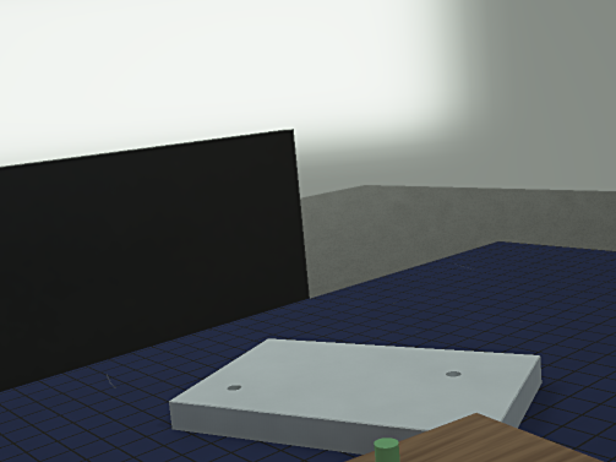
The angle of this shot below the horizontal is 9 degrees.
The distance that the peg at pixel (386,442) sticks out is 1.0 centimeters.
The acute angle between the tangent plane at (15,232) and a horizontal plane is 90 degrees.
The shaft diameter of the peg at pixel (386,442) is 0.8 centimeters.
